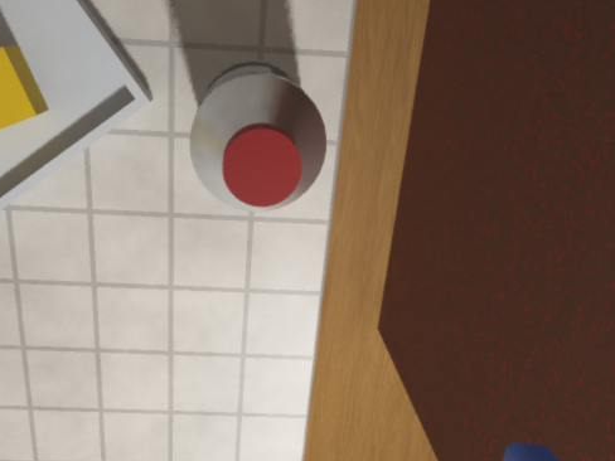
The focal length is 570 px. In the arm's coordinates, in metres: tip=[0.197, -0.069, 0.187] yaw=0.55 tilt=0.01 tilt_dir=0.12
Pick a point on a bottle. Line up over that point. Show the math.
Bottle: pixel (260, 144)
Where the gripper would land: (238, 196)
Error right in the picture ≈ 0.008 m
Error up in the picture ≈ 0.028 m
Picture right, in the arm's axes = (cos(yaw), sin(yaw)) = (cos(0.55), sin(0.55)) = (0.853, 0.523)
Picture up, in the arm's axes = (-sin(yaw), cos(yaw)) = (-0.523, 0.853)
Move = error right * picture right + error up * picture up = 0.008 * (0.853, 0.523) + 0.028 * (-0.523, 0.853) = (-0.008, 0.028) m
Goal = tip + move = (0.197, -0.069) + (-0.008, 0.028) = (0.189, -0.041) m
Distance to move = sqrt((-0.008)^2 + 0.028^2) = 0.029 m
Lined up before the move (within 0.02 m)? 0.029 >= 0.02, so no
